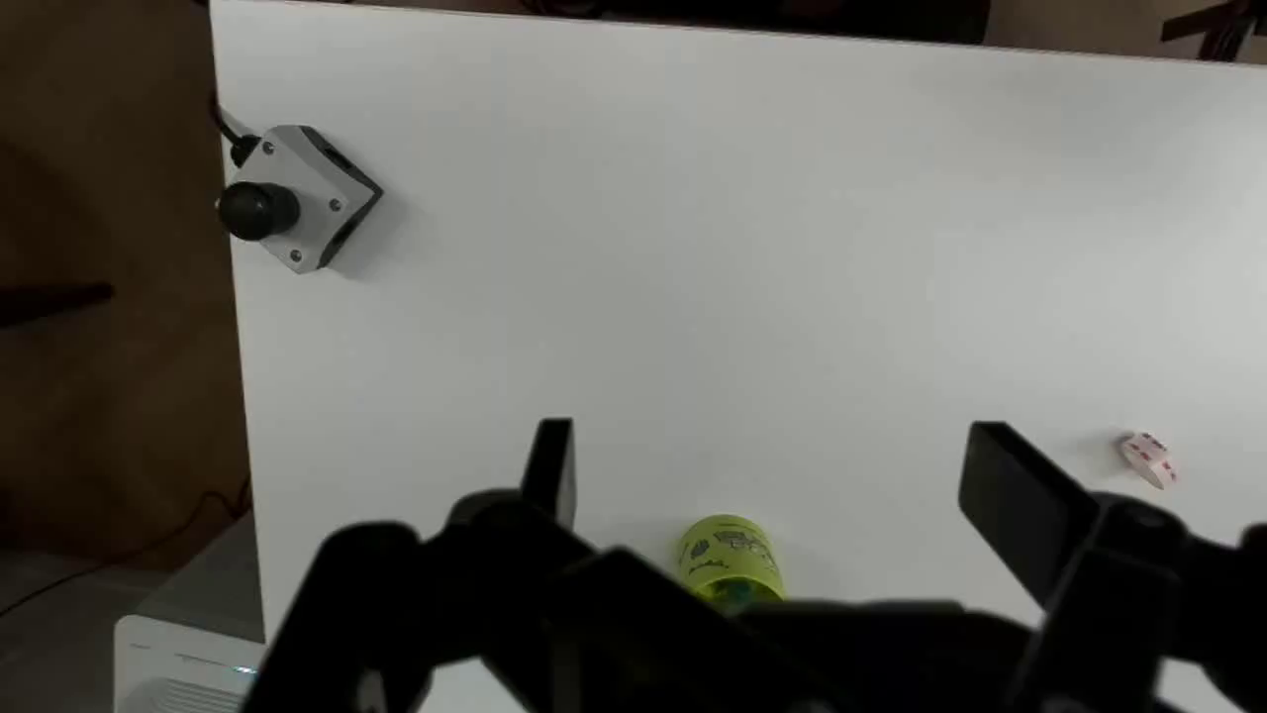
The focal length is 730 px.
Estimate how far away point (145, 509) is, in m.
1.52
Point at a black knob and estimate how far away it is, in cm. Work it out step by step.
Location: (257, 209)
Opposite edges: (256, 240), (260, 184)
Apparent span = sqrt((260 - 256)^2 + (240 - 184)^2) = 56 px
Real span ≈ 3.8 cm
Depth = focal length * real span / apparent span = 730 * 3.8 / 56 = 49.5 cm
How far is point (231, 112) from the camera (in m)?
0.54
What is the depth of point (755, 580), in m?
0.53
